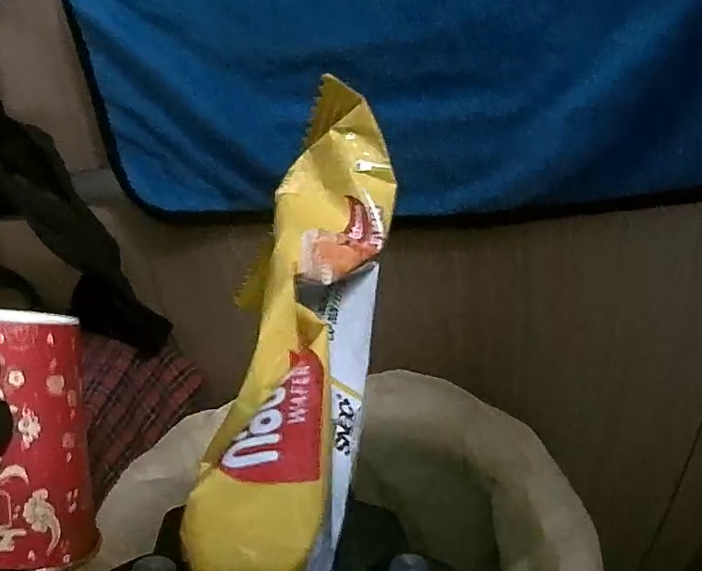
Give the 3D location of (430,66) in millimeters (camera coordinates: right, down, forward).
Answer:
(38, -99, 243)

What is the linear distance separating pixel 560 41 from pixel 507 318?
0.154 meters

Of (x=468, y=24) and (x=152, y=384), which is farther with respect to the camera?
(x=152, y=384)

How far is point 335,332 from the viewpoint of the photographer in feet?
0.330

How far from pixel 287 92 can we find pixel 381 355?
0.165 meters

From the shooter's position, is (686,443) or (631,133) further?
(686,443)

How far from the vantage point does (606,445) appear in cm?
34.2

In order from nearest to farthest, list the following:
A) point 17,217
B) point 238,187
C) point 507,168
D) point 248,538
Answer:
point 248,538
point 507,168
point 238,187
point 17,217

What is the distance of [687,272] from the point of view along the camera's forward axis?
0.893 feet

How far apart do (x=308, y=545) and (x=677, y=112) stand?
9.72 inches

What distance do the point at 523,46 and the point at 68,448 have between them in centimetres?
24.0

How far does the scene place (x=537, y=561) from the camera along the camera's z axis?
20.6 cm

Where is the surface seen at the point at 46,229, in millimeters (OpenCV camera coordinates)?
(-174, -34, 293)

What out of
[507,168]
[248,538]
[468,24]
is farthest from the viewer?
[507,168]

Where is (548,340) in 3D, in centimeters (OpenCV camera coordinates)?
(11.4, 3.0, 31.4)

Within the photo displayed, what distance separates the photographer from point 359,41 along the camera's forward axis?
0.244 meters

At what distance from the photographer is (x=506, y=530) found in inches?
9.30

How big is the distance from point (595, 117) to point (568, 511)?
0.171m

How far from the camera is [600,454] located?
1.136ft

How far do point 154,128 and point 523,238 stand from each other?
206 millimetres

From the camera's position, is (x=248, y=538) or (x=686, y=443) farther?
(x=686, y=443)

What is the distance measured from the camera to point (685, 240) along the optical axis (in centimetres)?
26.4

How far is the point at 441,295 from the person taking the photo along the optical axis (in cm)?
31.5
